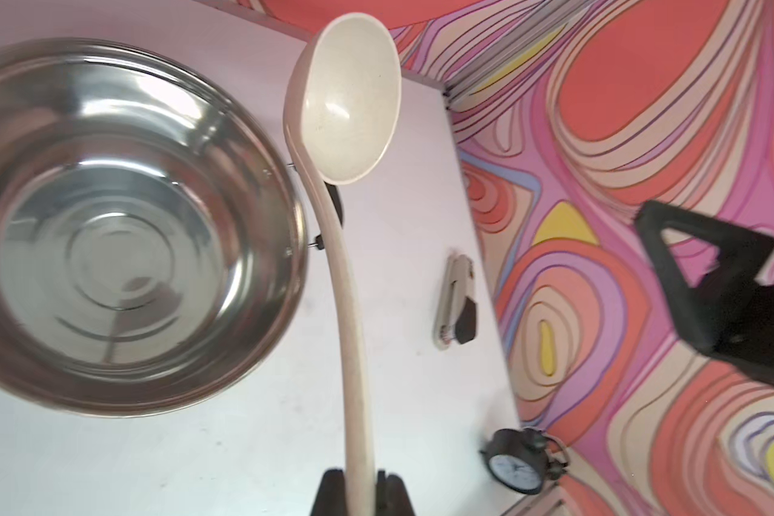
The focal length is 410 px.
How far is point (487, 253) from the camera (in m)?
0.830
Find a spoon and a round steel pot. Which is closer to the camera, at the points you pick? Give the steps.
Spoon: pixel (341, 108), depth: about 24.3 cm
Round steel pot: pixel (94, 236), depth: about 37.5 cm
Compare the depths: 24.3 < 37.5
Closer to the camera: spoon
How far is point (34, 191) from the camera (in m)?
0.348
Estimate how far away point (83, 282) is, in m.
0.362
